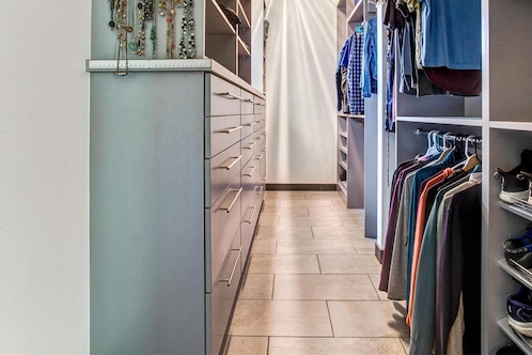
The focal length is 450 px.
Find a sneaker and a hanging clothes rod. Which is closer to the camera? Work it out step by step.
Sneaker: pixel (531, 313), depth: about 144.7 cm
Hanging clothes rod: pixel (450, 136), depth: about 219.8 cm
Comparison: 144.7 < 219.8
Closer: sneaker
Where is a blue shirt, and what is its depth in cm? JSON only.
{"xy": [449, 8], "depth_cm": 190.4}
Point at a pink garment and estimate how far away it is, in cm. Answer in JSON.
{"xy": [421, 233], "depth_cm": 186.3}
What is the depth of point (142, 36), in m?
1.758
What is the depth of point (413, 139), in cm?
266.9
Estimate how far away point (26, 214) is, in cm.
136.8
